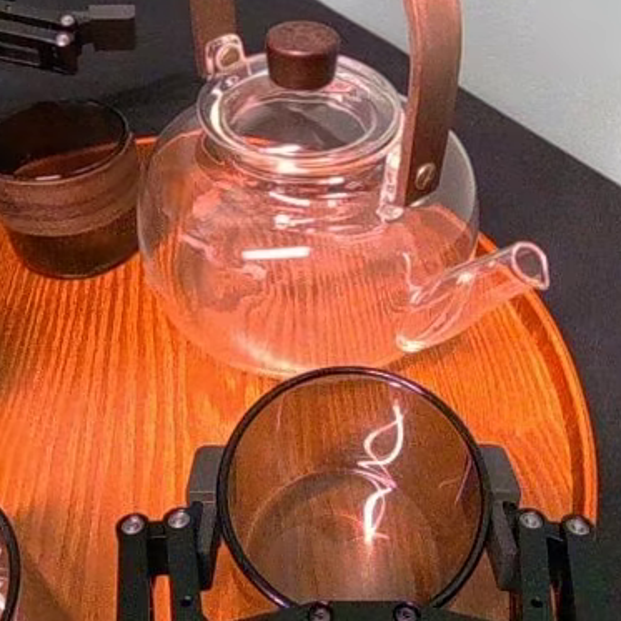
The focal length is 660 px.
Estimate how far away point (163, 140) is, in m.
0.274
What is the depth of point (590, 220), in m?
0.358
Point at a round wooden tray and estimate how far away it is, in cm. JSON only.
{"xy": [124, 413], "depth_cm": 26.0}
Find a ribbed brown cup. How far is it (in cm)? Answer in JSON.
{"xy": [59, 188], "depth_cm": 27.8}
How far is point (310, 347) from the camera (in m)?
0.247
